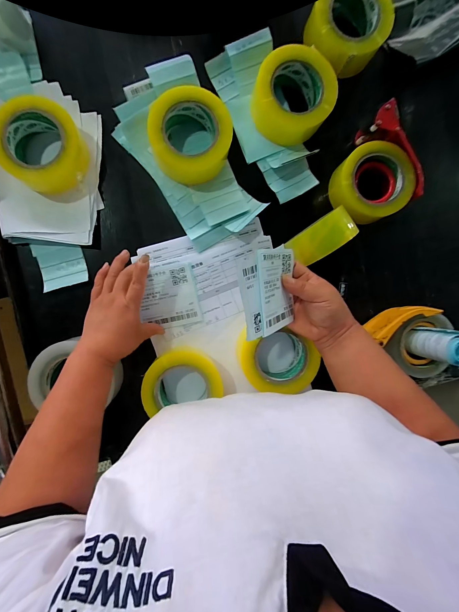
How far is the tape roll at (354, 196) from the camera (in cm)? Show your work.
Opposite edges: (329, 182), (416, 182)
Actual size ≈ 14.7 cm
Size in pixels = 416 - 329 = 87 px
Focal length ≈ 260 px
Distance = focal length · actual size / size in pixels = 260 · 14.7 / 87 = 43.9 cm
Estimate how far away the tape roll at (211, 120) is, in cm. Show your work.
Opposite edges: (188, 85), (188, 186)
Actual size ≈ 16.1 cm
Size in pixels = 186 - 85 = 101 px
Distance = focal length · actual size / size in pixels = 260 · 16.1 / 101 = 41.4 cm
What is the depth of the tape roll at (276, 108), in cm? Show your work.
Opposite edges: (294, 44), (294, 146)
Actual size ≈ 16.5 cm
Size in pixels = 146 - 44 = 102 px
Distance = focal length · actual size / size in pixels = 260 · 16.5 / 102 = 42.1 cm
